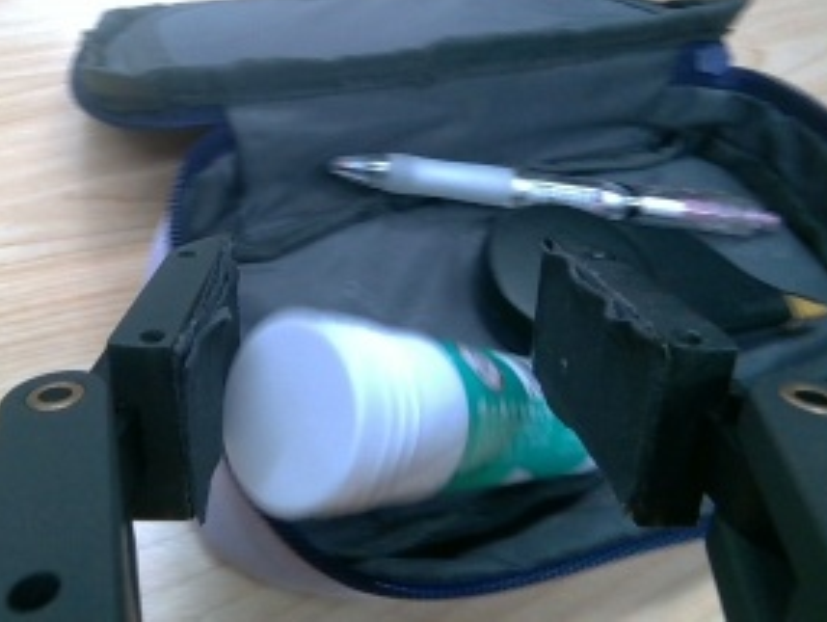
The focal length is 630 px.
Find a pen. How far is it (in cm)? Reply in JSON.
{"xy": [550, 195], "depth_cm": 18.8}
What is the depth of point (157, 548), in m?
0.14
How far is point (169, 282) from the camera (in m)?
0.09
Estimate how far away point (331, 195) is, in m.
0.19
